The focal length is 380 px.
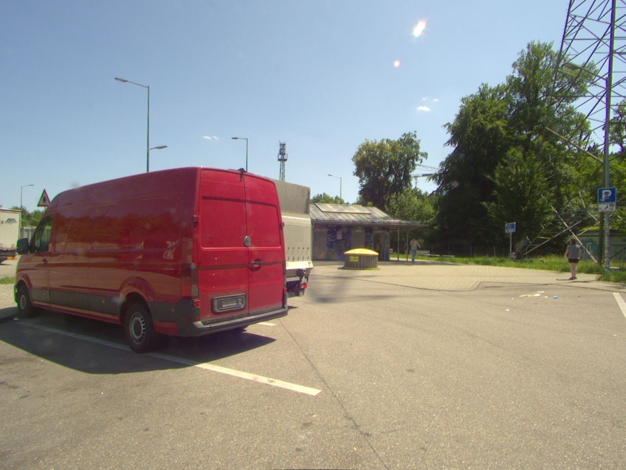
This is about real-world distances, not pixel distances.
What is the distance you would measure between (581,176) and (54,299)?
65300 millimetres

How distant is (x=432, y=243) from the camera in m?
61.3

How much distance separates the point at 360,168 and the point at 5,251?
49294 mm

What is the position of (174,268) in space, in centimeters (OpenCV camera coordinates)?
(-180, 41, 498)

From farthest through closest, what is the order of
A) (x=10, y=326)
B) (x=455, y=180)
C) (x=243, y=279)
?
(x=455, y=180) > (x=10, y=326) > (x=243, y=279)

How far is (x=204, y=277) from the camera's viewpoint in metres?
4.93

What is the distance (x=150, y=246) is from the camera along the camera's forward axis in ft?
17.6

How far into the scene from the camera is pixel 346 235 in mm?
29733

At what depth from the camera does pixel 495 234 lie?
48539 mm

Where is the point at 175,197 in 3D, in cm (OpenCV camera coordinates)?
(-184, -48, 515)

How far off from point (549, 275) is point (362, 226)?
13.1 metres

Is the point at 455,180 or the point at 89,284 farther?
the point at 455,180

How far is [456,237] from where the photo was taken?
54.3 metres

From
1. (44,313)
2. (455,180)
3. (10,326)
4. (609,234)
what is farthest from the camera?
(455,180)

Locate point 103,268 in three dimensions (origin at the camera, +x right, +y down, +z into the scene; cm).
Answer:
(-328, 51, 599)

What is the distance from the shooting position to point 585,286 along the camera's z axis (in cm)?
1378

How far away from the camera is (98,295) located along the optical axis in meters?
6.07

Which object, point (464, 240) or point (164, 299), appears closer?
point (164, 299)

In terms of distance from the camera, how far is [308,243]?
9.46 metres

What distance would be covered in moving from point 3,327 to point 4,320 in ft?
2.25

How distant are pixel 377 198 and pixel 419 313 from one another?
5732cm

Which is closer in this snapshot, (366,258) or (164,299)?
(164,299)

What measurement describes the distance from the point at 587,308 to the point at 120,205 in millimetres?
10342
